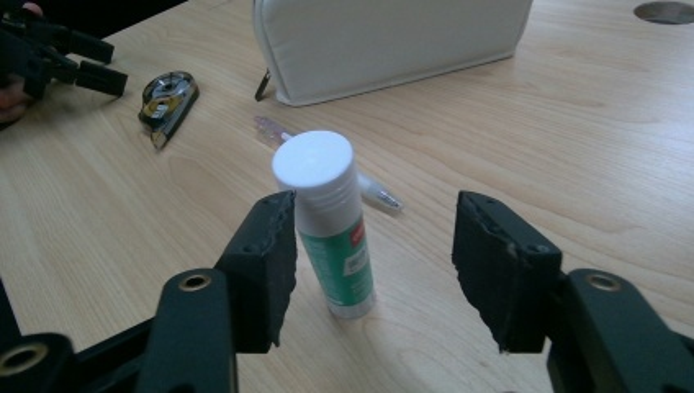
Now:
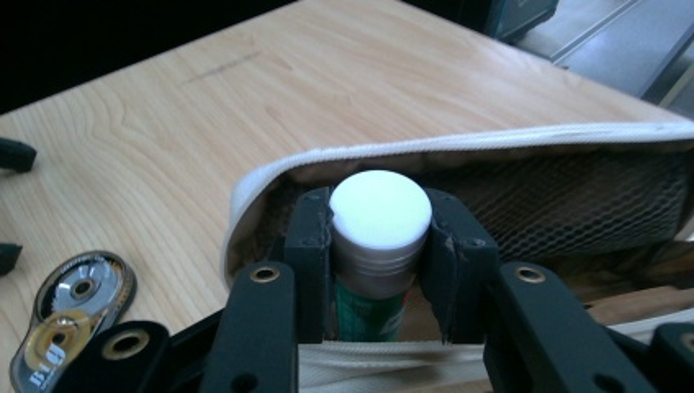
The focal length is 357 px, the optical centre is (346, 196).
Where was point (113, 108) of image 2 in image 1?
[159, 31]
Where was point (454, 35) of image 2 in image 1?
out of view
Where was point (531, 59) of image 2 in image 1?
out of view
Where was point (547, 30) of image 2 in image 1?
out of view
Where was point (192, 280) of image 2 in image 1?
[232, 83]
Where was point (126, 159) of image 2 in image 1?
[176, 49]
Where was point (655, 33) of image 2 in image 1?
out of view
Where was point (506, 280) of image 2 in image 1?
on the gripper
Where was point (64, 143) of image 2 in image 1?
[131, 50]
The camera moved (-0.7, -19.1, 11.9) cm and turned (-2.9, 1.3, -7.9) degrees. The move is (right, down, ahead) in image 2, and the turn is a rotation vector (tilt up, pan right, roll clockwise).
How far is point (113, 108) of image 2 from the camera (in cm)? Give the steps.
Match in image 1: (159, 31)
Lens distortion: small
Without the rotation = (159, 31) rotated by (2.9, -1.3, 7.9) degrees = (170, -20)
Disparity in y = -20 - 108 = -128 px
Pixels from centre = -20 - 196 = -216 px
Depth = (focal length * move down - pixels from centre * move ahead) / disparity = (357 * (-19.1) - (-216) * 11.9) / (-128) = (-6818.7 - (-2570.4)) / (-128) = -4248.3 / (-128) = 33.2 cm
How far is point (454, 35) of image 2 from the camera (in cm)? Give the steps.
Match in image 1: out of view, so can't triangulate
Depth ≈ 39.4 cm
